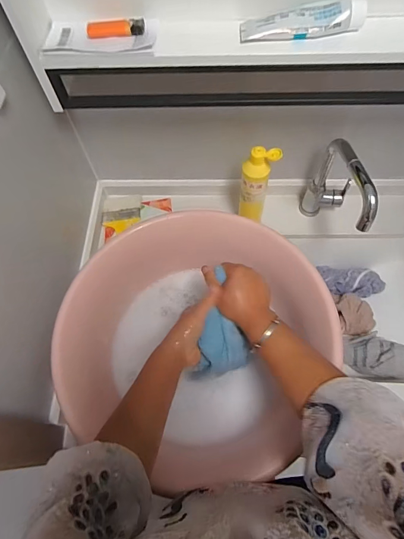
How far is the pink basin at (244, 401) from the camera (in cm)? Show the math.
Endpoints: (50, 352), (342, 352)
Real size: about 50.6 cm
Size in pixels = 342 - 50 = 292 px
Focal length: about 350 px
Depth = focal length * real size / size in pixels = 350 * 50.6 / 292 = 60.7 cm
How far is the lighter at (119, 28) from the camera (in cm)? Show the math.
Endpoints: (86, 30), (145, 26)
Real size: about 8.5 cm
Size in pixels = sqrt((145 - 86)^2 + (30 - 26)^2) = 59 px
Depth = focal length * real size / size in pixels = 350 * 8.5 / 59 = 50.4 cm
